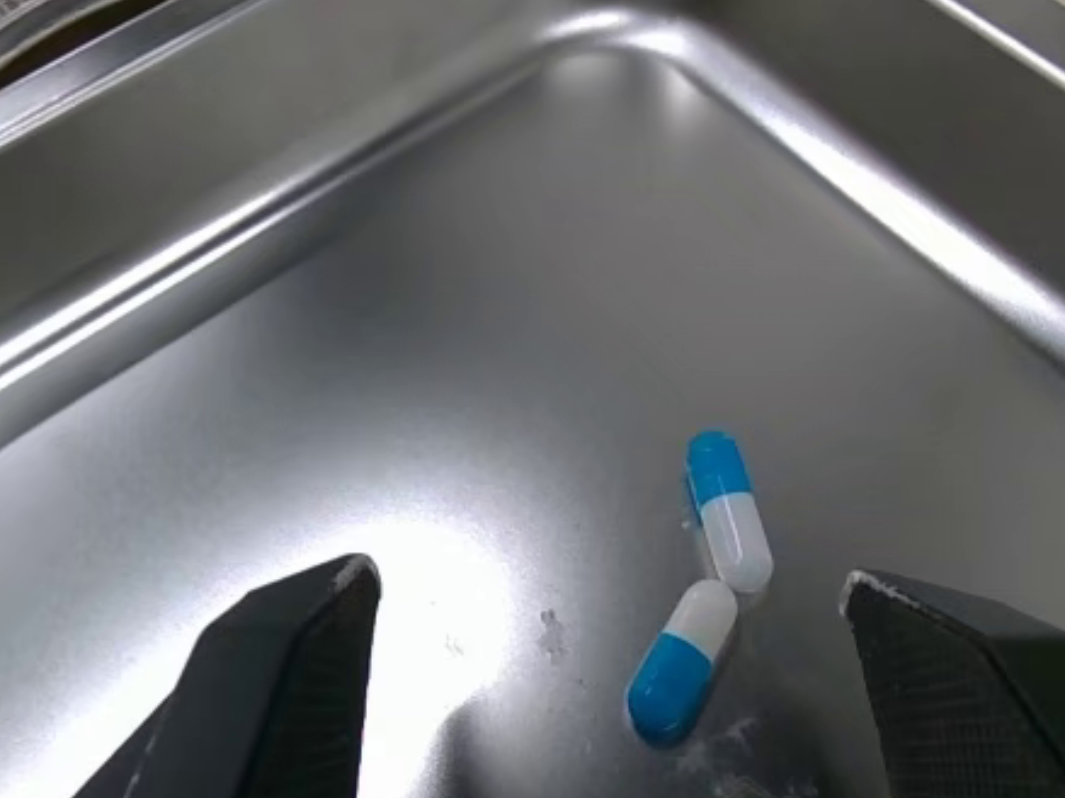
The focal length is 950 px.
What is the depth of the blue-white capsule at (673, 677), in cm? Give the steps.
Real span ≈ 2.3 cm
Opposite edges: (647, 741), (714, 580)
Span in pixels = √((714 - 647)² + (741 - 580)²) = 174 px
Distance from the camera = focal length × real span / span in pixels = 950 × 2.3 / 174 = 12.6 cm
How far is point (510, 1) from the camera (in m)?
0.166
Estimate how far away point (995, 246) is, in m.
0.144
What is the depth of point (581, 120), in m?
0.172
